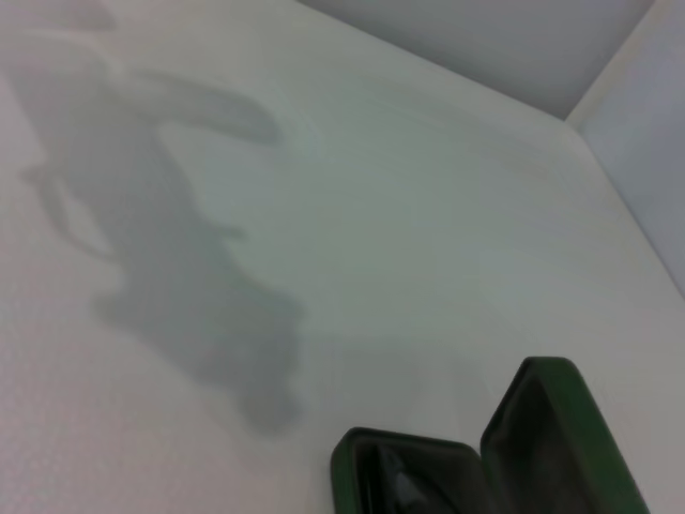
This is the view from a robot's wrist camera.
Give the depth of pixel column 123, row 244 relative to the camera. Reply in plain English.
Roughly 30.6 cm from the viewpoint.
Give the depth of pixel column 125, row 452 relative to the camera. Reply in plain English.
Pixel column 125, row 452 sits about 23.8 cm away.
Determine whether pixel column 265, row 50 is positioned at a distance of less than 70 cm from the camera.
yep
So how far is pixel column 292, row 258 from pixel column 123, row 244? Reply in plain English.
It's about 8.8 cm.
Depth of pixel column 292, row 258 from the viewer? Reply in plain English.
35.1 cm from the camera.
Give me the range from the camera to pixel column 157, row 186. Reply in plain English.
Roughly 34.4 cm.
